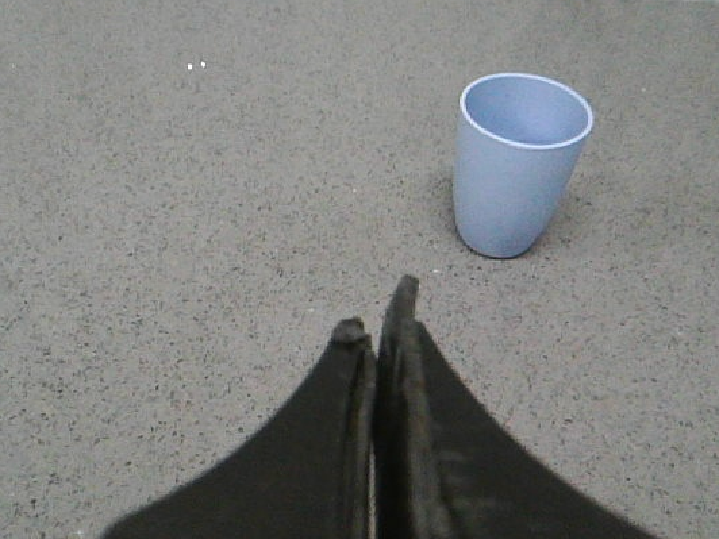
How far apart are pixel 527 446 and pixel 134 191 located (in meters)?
0.313

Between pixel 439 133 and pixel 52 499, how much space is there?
14.53 inches

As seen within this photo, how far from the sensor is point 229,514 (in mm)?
64

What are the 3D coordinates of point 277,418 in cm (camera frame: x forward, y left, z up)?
(8.8, 1.1, -1.9)

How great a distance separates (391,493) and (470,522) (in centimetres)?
2.9

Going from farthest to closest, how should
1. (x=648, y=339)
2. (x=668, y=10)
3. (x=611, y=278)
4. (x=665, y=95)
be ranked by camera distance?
1. (x=668, y=10)
2. (x=665, y=95)
3. (x=611, y=278)
4. (x=648, y=339)

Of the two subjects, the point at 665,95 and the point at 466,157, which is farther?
the point at 665,95

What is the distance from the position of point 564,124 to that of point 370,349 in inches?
12.99

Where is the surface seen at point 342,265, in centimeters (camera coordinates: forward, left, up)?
(43.4, 1.1, 0.3)

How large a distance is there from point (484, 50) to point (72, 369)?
467 mm

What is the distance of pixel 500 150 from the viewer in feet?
1.194

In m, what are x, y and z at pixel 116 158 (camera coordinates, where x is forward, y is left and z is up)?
(0.499, 0.180, 0.083)

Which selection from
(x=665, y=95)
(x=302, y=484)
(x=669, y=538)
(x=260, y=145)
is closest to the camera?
(x=302, y=484)

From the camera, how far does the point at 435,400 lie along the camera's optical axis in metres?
0.092

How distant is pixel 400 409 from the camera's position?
0.097 metres

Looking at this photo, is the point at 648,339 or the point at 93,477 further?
the point at 648,339

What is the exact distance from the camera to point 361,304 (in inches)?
16.22

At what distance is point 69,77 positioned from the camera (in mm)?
571

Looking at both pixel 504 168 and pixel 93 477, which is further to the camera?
pixel 504 168

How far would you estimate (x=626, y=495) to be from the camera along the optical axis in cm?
33.6

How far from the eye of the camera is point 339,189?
1.590ft

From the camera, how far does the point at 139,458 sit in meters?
0.342

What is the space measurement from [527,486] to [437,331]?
1.082ft
